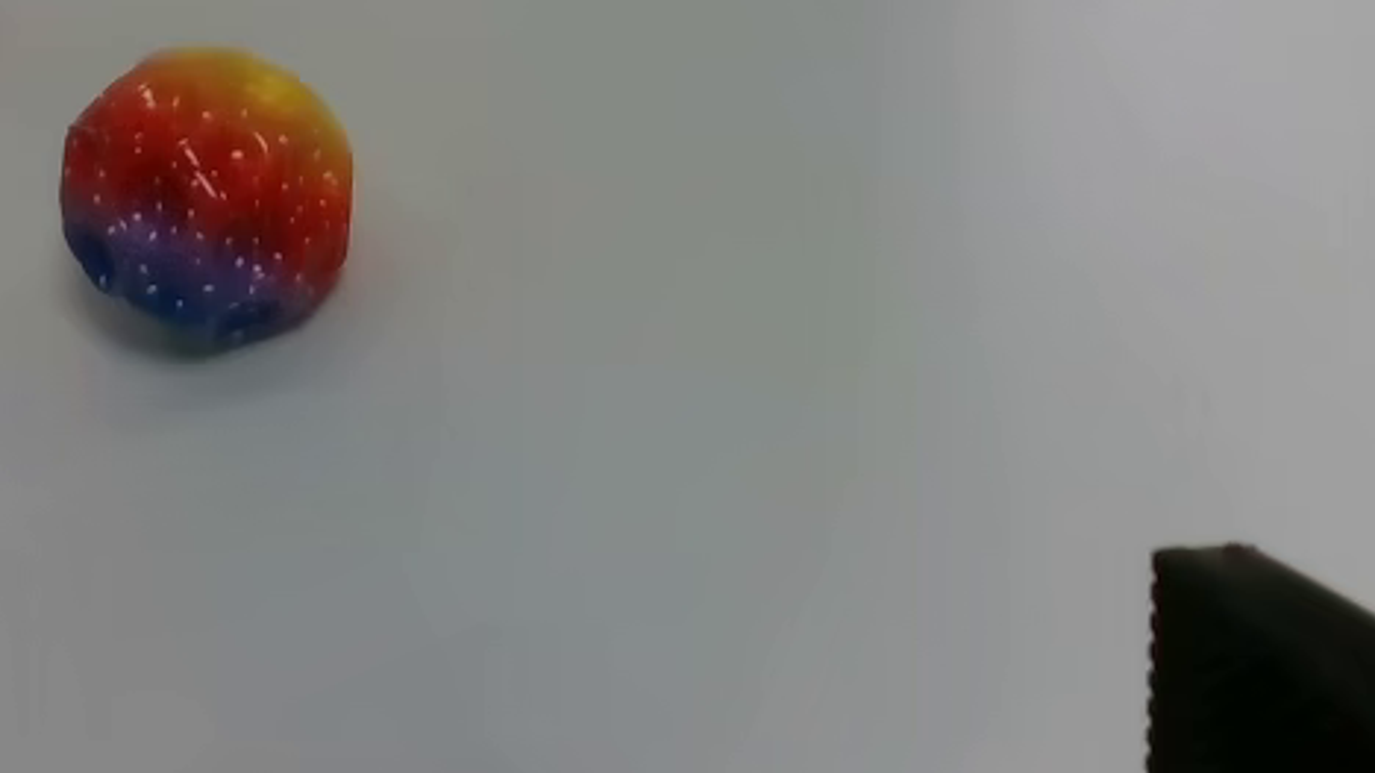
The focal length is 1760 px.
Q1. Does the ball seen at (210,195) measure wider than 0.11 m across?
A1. no

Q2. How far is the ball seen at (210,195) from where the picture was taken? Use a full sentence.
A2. The estimated depth of the ball seen at (210,195) from the camera is 39 cm.

